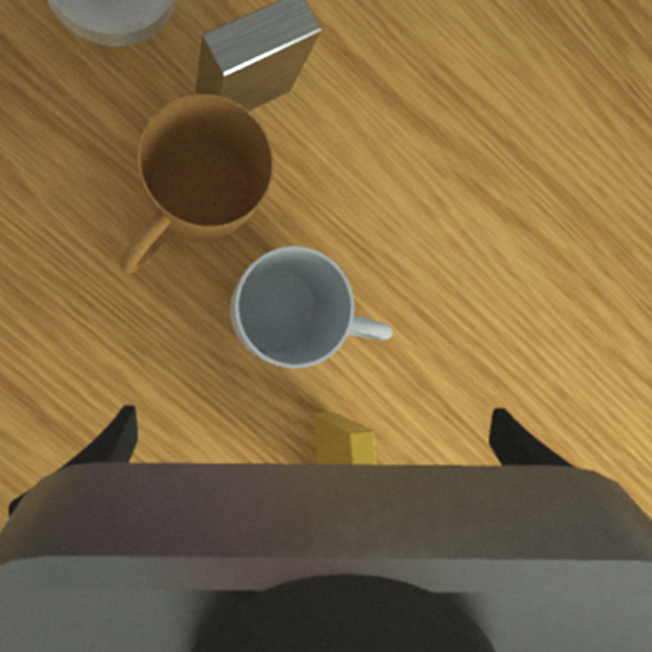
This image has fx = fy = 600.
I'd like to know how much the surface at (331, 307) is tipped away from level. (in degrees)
85°
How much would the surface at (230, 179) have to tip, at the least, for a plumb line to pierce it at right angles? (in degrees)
0°
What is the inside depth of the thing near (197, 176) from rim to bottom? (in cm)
7 centimeters
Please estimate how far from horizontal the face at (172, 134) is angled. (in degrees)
87°
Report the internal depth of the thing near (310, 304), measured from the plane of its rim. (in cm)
7 centimeters
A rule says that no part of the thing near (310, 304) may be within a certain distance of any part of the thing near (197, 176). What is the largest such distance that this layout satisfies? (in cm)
2 centimeters
